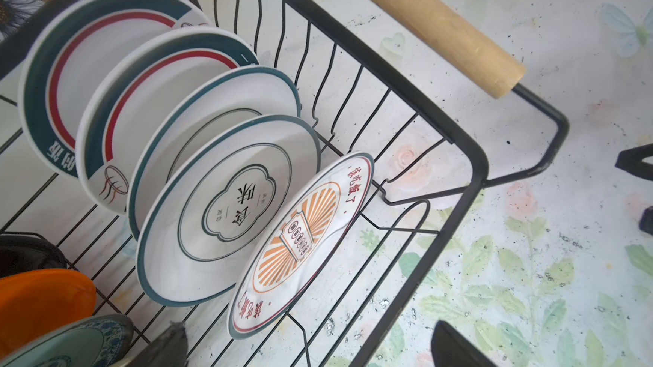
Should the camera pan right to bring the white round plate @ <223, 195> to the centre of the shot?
no
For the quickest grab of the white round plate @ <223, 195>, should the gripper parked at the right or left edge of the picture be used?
left
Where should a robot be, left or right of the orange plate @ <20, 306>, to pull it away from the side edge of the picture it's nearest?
right
